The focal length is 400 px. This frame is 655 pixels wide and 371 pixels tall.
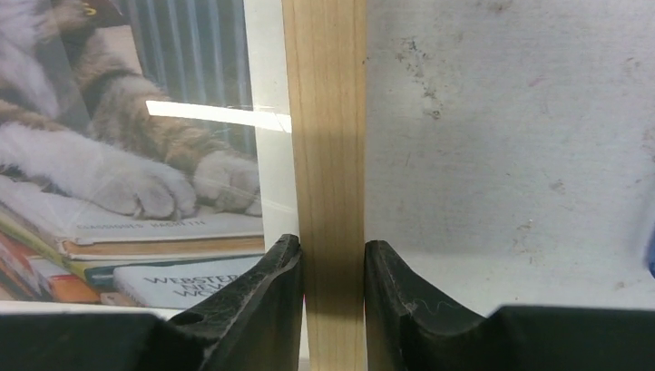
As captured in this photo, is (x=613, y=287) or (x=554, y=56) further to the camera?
(x=613, y=287)

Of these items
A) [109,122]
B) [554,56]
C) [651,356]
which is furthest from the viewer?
[109,122]

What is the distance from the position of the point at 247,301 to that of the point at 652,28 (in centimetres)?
14.9

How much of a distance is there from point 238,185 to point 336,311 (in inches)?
2.48

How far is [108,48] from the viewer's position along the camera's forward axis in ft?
0.455

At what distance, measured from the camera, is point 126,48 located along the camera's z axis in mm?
138

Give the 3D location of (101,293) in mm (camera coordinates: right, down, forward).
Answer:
(-108, 52, 189)

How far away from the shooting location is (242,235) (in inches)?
6.63

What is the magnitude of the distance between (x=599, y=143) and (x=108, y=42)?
0.178 meters

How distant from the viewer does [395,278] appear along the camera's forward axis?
0.097m

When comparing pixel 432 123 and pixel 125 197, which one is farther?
pixel 125 197

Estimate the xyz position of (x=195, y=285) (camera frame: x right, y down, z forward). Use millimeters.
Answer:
(-61, 46, 182)

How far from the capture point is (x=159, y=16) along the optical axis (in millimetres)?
133

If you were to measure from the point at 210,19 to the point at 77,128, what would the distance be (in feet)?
0.225

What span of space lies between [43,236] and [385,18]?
170mm

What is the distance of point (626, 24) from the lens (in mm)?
123

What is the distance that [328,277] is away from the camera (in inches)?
4.97

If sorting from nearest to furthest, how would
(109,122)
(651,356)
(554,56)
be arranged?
(651,356) < (554,56) < (109,122)

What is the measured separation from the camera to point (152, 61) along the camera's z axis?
5.49 inches

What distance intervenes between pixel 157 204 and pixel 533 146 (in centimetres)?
15.0

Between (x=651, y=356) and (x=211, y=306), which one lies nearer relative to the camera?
(x=651, y=356)

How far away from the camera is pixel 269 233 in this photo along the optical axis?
0.547 ft

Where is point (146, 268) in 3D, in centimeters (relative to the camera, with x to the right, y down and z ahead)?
(-8.2, 3.8, 18.0)
